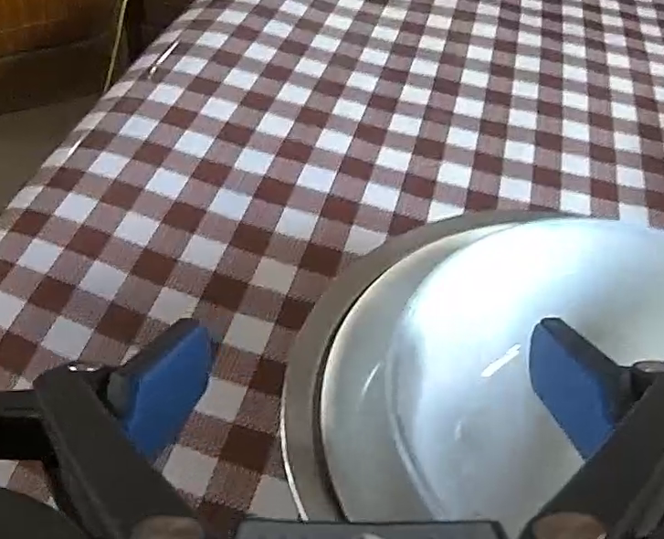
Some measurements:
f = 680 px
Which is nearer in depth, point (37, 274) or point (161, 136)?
point (37, 274)

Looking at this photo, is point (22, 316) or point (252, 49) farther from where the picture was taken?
point (252, 49)

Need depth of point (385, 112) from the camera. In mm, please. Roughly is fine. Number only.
354

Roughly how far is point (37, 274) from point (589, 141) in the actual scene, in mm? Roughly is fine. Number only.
287

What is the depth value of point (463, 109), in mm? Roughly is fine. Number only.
362

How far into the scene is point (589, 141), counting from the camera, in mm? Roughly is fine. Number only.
351

